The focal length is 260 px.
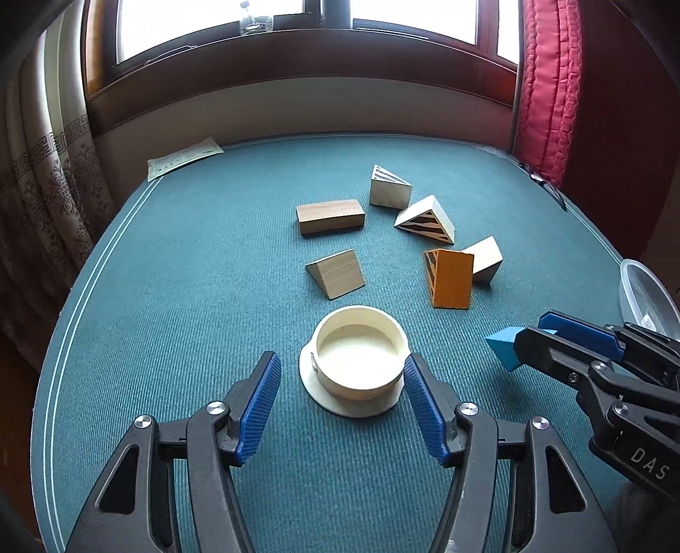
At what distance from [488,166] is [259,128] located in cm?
45.6

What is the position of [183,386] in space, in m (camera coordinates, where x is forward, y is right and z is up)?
(0.130, -0.095, -0.060)

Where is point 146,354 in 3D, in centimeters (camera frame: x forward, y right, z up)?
(14.0, -13.4, -4.6)

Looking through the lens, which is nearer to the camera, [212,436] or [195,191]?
[212,436]

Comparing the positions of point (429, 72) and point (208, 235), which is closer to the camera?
point (208, 235)

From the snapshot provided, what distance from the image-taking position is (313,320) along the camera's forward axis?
0.17 meters

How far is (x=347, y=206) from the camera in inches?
9.17

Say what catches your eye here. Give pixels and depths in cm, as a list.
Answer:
- brown wedge [338, 273]: 18.0 cm
- paper sheet [183, 156]: 37.4 cm
- orange block [451, 279]: 17.4 cm
- table [191, 277]: 19.0 cm
- cream cup [359, 360]: 13.7 cm
- brown bar [330, 216]: 22.2 cm

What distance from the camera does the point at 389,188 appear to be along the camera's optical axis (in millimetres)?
245

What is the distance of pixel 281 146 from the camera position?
1.286 ft

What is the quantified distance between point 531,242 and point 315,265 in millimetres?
248

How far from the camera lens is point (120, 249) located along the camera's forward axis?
0.21 metres

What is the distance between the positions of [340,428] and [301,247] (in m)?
0.14

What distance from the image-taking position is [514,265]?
0.690ft

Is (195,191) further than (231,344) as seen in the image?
Yes

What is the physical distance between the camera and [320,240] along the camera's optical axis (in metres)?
0.22

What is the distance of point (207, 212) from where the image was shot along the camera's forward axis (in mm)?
254

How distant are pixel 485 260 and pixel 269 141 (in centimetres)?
41.8
